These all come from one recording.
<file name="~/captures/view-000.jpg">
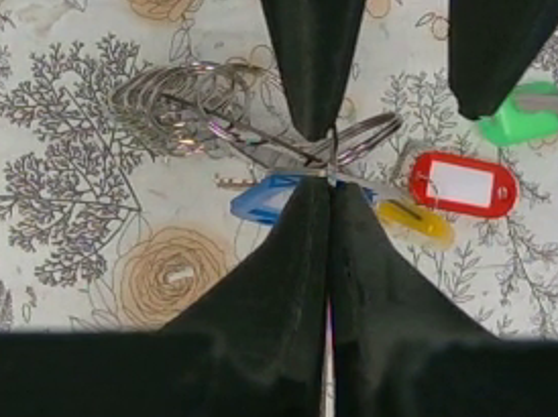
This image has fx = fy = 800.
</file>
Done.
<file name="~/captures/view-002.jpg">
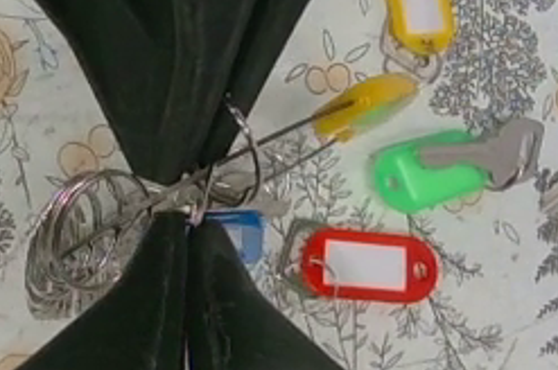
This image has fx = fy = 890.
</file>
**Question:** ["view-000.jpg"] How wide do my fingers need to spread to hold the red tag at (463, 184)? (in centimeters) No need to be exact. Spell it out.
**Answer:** Two centimetres

